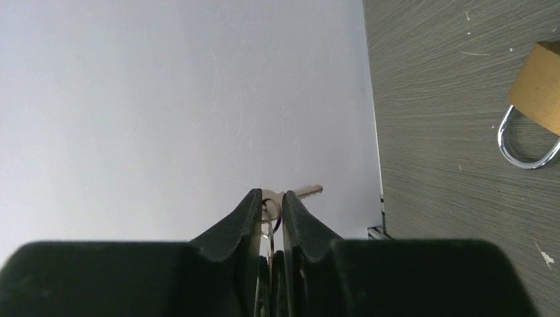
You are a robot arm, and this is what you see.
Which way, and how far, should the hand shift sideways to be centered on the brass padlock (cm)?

right 20.8

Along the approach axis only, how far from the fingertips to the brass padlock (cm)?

10.0

